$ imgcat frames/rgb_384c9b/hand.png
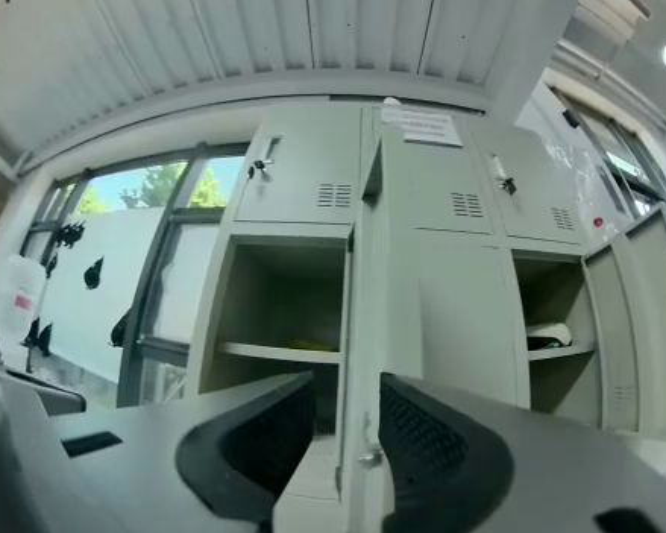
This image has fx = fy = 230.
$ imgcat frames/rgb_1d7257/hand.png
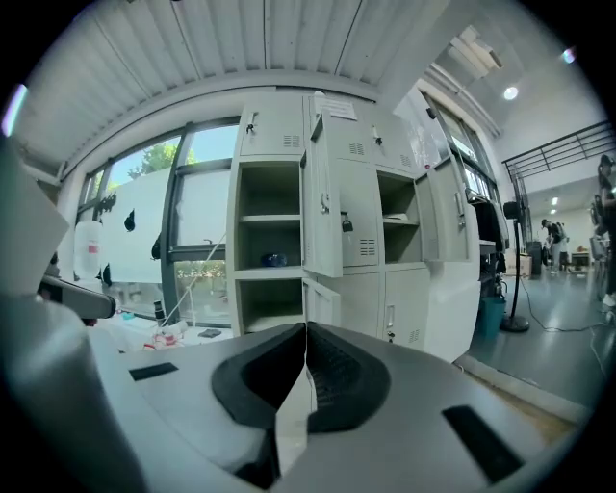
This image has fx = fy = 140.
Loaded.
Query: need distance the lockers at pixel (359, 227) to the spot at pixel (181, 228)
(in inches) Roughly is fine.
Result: 60
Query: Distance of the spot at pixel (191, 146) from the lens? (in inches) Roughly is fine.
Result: 46
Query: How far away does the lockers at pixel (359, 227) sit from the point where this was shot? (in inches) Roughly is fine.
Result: 21
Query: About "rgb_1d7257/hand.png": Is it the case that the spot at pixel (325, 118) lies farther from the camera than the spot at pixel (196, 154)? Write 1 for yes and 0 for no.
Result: 0
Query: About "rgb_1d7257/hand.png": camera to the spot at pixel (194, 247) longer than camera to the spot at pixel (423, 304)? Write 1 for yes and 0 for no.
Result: 1
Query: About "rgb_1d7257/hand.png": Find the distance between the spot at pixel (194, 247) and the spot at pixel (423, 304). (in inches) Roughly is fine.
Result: 65
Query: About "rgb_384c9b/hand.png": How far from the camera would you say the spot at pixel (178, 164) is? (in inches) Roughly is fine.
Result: 65
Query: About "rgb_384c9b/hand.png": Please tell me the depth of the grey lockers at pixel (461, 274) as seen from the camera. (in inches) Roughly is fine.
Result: 15
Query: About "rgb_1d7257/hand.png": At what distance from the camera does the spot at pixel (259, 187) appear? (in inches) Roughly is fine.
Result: 28
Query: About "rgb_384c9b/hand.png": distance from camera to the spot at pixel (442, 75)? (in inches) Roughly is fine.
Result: 49
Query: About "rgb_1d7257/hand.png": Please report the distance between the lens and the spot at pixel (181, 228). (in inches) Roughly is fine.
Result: 44
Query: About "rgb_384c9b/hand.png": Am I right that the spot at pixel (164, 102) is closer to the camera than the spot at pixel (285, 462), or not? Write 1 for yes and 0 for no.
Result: 0
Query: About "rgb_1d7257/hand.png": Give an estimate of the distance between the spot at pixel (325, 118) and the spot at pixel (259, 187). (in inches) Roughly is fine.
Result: 20
